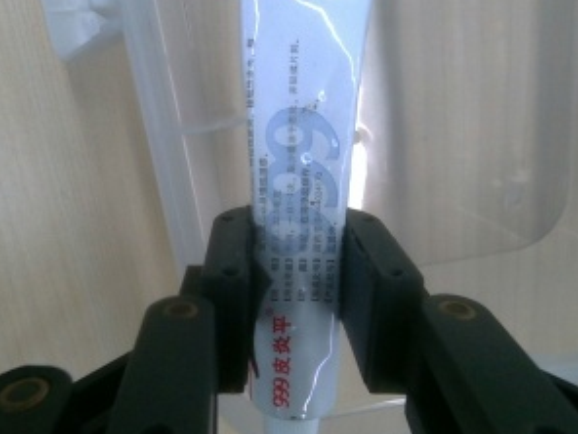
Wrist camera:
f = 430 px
which is nearer, the white ointment tube @ (295, 221) or the spot at pixel (53, 270)
Return JSON. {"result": "white ointment tube @ (295, 221)"}
Determine whether the spot at pixel (73, 294) or the spot at pixel (289, 51) is closer to the camera. Return JSON. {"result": "spot at pixel (289, 51)"}
Compute the depth of the spot at pixel (289, 6) in camera coordinates. Use inches. Return JSON. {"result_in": 3.0}
Between the spot at pixel (493, 231) and the spot at pixel (155, 143), which is nearer the lens? Return JSON. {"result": "spot at pixel (155, 143)"}
Work out how far the spot at pixel (356, 12) is from the camera's viewpoint. Use inches. Return JSON. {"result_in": 3.1}
